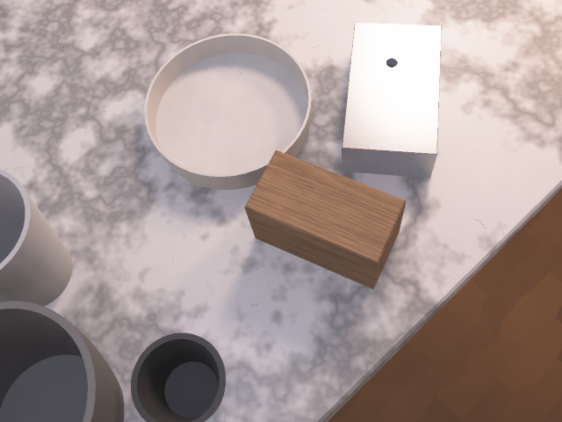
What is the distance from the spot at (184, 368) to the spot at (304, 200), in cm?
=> 13.0
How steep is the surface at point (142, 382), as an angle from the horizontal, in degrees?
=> 79
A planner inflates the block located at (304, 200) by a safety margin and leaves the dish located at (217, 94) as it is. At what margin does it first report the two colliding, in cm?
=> 0.9
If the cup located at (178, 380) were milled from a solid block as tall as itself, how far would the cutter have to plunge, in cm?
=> 3.4
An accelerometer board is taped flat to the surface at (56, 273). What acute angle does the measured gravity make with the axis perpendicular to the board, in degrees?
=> 83
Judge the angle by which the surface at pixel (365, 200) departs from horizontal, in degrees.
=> 0
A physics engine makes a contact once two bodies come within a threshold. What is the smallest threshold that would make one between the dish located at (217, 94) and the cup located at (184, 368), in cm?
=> 11.3
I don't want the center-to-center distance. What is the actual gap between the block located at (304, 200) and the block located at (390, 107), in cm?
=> 2.8
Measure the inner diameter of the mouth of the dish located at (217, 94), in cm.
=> 11.8
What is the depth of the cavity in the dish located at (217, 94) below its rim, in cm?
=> 2.0
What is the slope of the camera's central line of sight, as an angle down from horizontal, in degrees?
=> 66
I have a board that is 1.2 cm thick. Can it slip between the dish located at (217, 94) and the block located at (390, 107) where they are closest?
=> Yes.
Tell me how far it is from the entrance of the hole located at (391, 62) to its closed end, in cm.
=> 0.7
